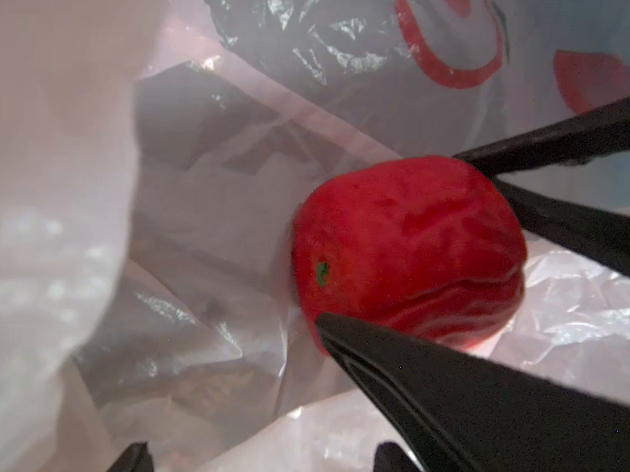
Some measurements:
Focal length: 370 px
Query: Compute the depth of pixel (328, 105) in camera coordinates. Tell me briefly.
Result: It's 0.157 m away.
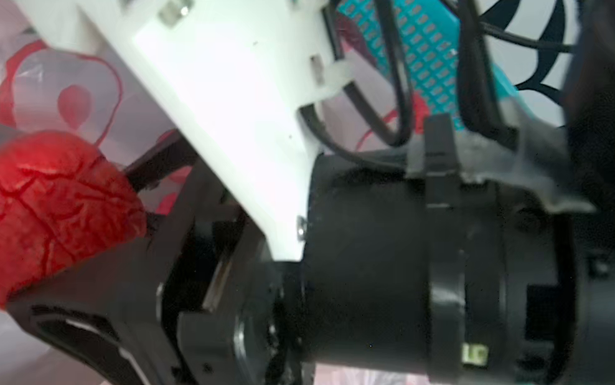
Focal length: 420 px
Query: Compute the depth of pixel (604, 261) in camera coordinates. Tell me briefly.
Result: It's 0.098 m away.
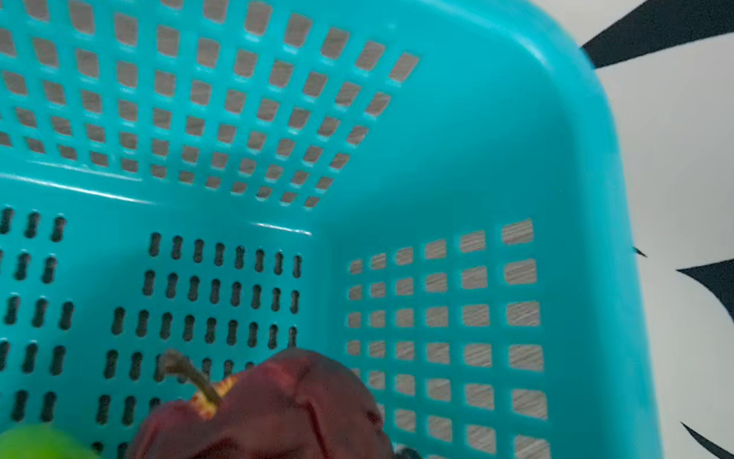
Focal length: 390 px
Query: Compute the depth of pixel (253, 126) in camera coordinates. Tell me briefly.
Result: It's 0.130 m away.
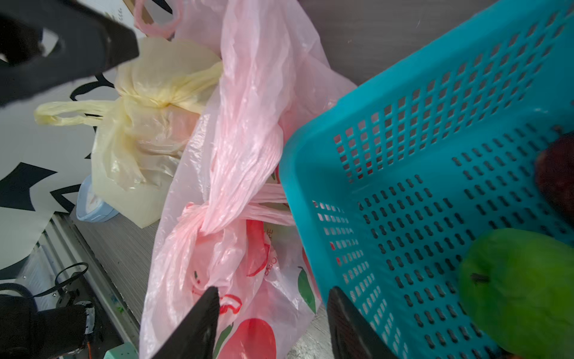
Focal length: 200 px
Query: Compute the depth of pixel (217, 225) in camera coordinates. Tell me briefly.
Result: It's 0.140 m away.
